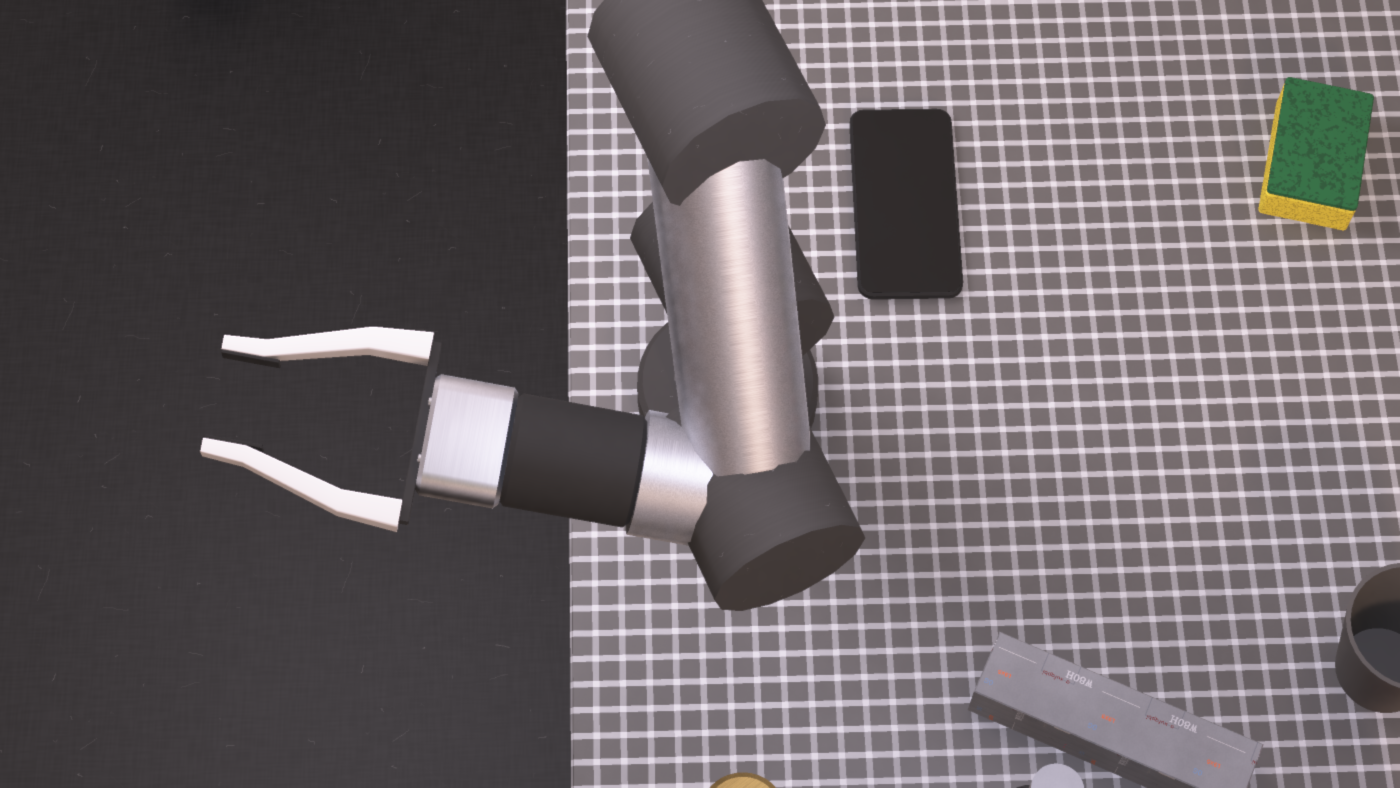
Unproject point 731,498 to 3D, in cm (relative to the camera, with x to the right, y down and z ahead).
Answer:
(1.8, 6.0, 138.9)

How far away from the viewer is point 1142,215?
5.876 feet

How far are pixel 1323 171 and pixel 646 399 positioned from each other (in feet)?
1.723

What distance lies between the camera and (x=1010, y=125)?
5.983 ft

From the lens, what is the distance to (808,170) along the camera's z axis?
180.6 centimetres

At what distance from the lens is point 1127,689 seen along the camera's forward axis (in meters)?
1.591

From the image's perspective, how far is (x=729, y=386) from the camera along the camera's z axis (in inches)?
53.86

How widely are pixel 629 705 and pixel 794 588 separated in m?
0.225

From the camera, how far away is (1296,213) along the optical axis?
1.779 m

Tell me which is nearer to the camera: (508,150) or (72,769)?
(72,769)

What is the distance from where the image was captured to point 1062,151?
5.952 feet

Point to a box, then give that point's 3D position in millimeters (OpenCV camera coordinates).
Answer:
(1108,722), at (266, 214, 1582)

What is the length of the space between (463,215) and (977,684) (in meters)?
1.139

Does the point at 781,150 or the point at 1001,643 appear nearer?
the point at 781,150

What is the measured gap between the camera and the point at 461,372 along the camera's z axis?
2496 millimetres

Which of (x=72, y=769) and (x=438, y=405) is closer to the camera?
(x=438, y=405)

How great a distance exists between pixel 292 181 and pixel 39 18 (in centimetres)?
36.0

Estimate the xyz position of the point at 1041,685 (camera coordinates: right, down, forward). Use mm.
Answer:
(224, 191, 1592)
